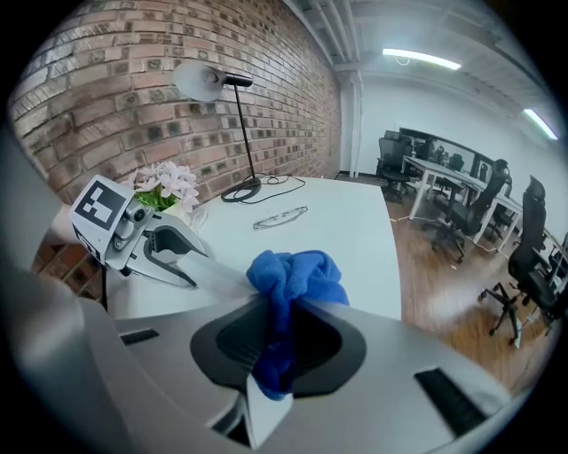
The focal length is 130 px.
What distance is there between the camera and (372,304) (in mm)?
140

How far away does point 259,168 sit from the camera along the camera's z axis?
0.72 meters

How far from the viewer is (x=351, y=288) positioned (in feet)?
0.54

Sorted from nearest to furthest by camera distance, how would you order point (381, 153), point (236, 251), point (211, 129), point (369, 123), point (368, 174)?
point (236, 251) → point (211, 129) → point (381, 153) → point (369, 123) → point (368, 174)

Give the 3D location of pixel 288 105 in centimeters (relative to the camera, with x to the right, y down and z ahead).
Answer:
(4.6, -88.6, 78.4)

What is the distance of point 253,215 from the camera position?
0.36 metres

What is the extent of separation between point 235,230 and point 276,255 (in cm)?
21.3

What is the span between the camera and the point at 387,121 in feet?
6.68

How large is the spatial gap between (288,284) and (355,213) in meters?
0.30

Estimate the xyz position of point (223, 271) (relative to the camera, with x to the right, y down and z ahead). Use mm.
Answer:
(-72, 56, 150)

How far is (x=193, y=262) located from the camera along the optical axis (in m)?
0.16

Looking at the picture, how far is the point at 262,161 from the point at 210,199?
383 millimetres

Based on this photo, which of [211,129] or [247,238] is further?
[211,129]

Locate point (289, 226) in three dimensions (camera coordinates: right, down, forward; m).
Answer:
(0.016, 0.003, 0.301)

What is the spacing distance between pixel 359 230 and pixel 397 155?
276.3 cm

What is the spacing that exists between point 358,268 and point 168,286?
32.9cm

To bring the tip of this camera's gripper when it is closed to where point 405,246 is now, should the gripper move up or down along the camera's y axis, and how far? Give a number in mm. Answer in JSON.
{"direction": "down", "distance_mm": 178}

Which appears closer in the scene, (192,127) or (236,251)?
(236,251)

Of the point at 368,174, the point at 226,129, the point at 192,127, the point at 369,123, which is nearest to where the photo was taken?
the point at 192,127

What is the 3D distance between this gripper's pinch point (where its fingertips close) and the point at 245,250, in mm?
158

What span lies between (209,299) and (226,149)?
0.57m

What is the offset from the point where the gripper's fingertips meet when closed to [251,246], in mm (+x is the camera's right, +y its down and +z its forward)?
(-55, -12, 152)

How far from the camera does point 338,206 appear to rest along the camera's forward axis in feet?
1.18

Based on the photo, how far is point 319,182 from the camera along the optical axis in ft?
1.79

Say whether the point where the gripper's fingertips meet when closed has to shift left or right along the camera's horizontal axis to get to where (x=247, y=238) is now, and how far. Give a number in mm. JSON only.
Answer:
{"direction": "left", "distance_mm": 70}

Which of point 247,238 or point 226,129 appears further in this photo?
point 226,129

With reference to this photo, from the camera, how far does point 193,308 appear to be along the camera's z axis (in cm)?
15.5
